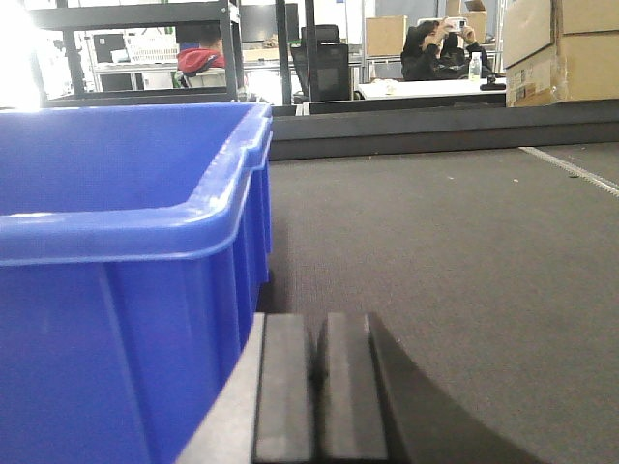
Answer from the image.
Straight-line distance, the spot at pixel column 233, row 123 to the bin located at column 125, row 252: 334 millimeters.
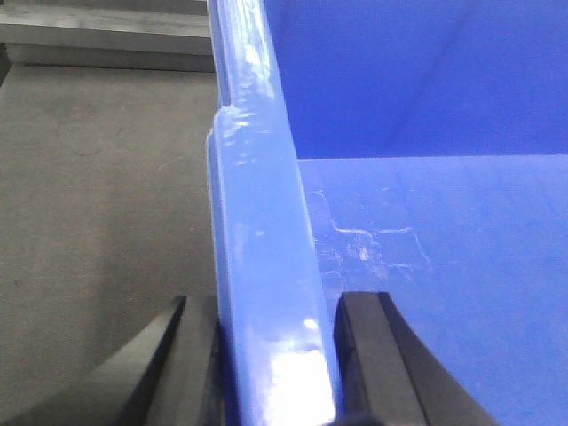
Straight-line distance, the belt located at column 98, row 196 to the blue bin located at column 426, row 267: 485 millimeters.
